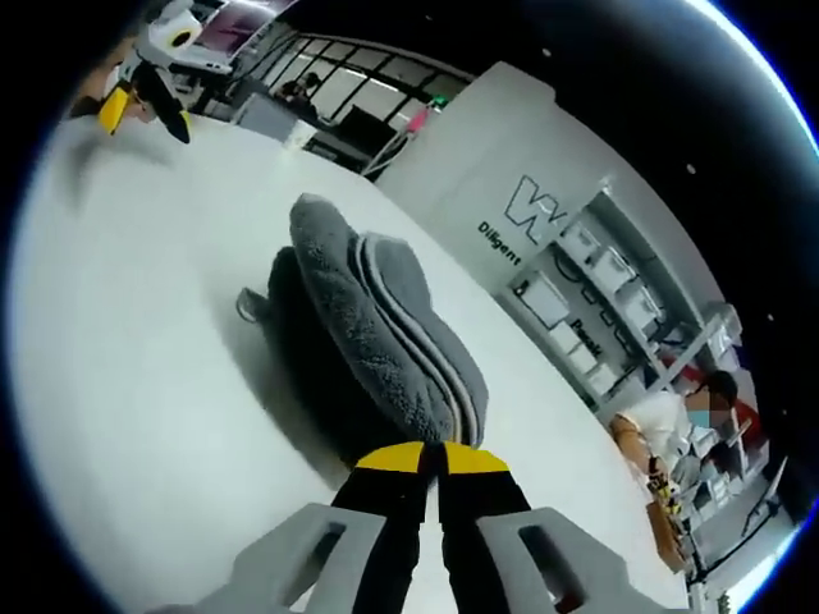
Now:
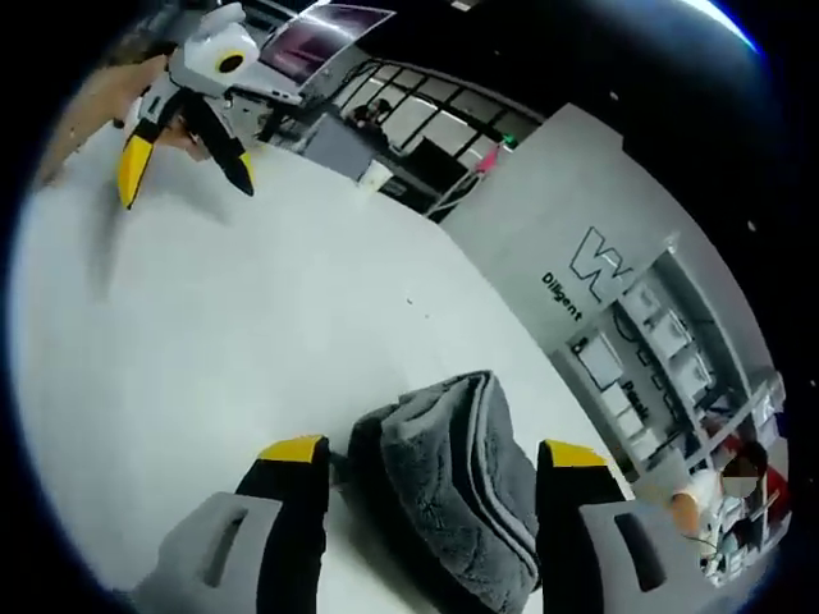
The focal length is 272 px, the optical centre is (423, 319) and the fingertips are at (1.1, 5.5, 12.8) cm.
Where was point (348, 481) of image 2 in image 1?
[268, 322]
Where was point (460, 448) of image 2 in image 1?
[352, 242]
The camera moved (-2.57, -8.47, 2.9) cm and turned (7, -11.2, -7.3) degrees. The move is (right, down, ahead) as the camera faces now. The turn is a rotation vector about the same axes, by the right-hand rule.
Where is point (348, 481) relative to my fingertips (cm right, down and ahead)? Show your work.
Same point in image 1: (268, 322)
Lens distortion: too large to triangulate
Depth by eye ≈ 15.5 cm
Right of the camera ≈ -5.1 cm
Down from the camera ≈ 11.0 cm
Offset = (right, down, depth) − fingertips = (-5.1, 11.0, 15.5) − (1.1, 5.5, 12.8) = (-6.2, 5.5, 2.7) cm
Would closing now pinch that exact spot? no
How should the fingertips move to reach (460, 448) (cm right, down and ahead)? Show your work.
Same point in image 1: (352, 242)
Lens distortion: too large to triangulate
Depth by eye ≈ 13.3 cm
Right of the camera ≈ 1.9 cm
Down from the camera ≈ 6.9 cm
Offset = (right, down, depth) − fingertips = (1.9, 6.9, 13.3) − (1.1, 5.5, 12.8) = (0.8, 1.4, 0.5) cm
Would closing now pinch that exact spot? maybe
